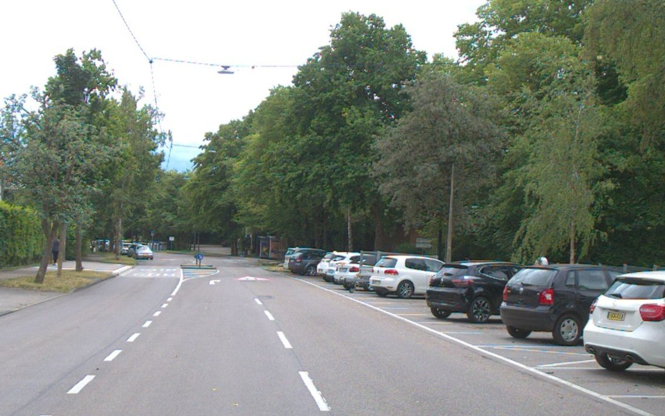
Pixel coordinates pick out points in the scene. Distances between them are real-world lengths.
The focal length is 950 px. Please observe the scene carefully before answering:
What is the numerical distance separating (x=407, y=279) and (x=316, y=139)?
851 inches

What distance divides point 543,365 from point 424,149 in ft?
97.1

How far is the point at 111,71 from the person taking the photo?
44.6m

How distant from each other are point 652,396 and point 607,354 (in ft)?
7.83

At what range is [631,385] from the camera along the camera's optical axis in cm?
1194

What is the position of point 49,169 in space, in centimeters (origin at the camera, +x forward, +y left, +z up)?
(3079, 927, 120)

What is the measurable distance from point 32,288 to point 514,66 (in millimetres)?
31991

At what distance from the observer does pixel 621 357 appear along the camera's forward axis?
13.5 metres

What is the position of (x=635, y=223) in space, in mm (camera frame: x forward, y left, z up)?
(45240, -14037, -688)

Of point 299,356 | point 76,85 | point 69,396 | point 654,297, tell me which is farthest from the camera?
point 76,85

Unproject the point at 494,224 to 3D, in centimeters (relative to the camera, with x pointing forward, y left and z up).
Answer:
(5128, -854, -85)

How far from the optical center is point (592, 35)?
74.7 ft

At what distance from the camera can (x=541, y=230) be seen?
94.9 feet

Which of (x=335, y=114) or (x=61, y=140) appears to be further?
(x=335, y=114)

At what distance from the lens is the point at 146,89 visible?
236 ft

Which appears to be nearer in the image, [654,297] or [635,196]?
[654,297]

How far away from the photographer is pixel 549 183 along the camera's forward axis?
27.6m

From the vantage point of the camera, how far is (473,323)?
2225 centimetres

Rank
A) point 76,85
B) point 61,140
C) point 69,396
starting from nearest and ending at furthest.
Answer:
point 69,396 < point 61,140 < point 76,85

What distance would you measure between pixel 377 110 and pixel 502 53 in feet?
24.3

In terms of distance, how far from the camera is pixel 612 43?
22.3 metres

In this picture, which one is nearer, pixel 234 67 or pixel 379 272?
pixel 234 67

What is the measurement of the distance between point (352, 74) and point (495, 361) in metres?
48.8
